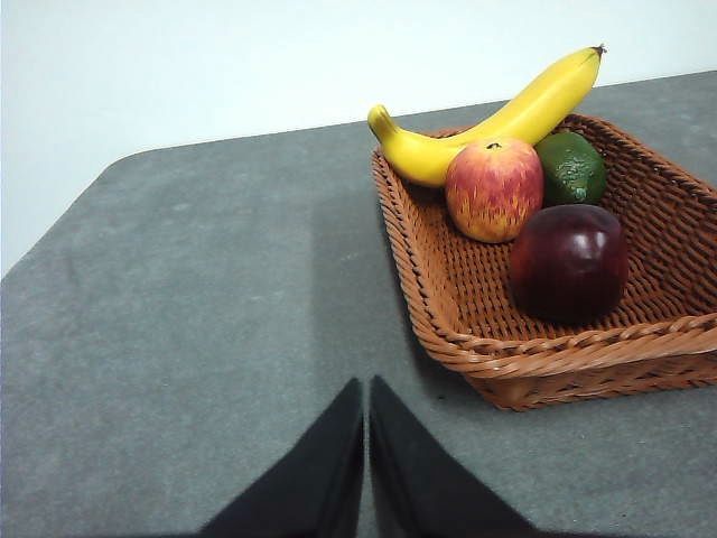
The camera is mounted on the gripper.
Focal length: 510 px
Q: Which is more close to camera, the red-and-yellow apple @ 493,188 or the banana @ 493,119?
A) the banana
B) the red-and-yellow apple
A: B
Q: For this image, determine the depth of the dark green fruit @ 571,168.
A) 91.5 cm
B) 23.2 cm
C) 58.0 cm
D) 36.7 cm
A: D
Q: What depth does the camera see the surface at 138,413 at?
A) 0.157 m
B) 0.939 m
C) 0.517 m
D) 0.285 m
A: D
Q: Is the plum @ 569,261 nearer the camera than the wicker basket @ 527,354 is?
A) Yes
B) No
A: B
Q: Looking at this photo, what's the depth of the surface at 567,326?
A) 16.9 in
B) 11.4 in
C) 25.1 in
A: B
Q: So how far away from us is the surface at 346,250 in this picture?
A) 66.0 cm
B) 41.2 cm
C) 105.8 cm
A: B
